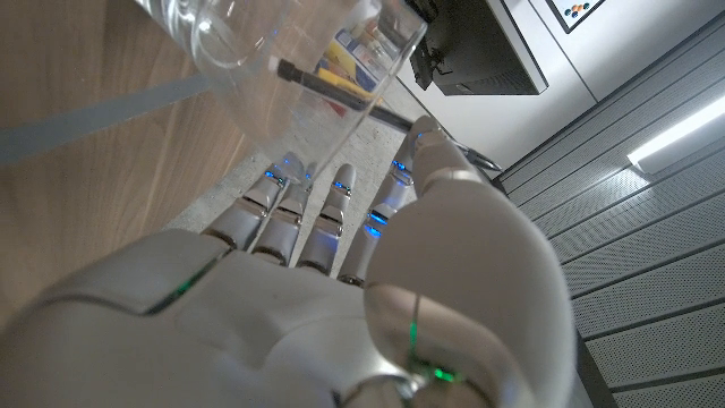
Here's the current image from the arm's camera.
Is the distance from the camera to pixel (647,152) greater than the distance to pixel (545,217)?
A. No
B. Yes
A.
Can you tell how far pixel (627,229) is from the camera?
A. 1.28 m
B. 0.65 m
A.
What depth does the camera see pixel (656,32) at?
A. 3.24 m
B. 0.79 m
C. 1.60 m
C.
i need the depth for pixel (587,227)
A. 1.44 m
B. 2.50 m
A.
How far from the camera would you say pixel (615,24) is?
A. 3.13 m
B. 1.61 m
B.
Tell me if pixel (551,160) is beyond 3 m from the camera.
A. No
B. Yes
A.
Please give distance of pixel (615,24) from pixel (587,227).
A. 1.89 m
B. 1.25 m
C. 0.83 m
B.
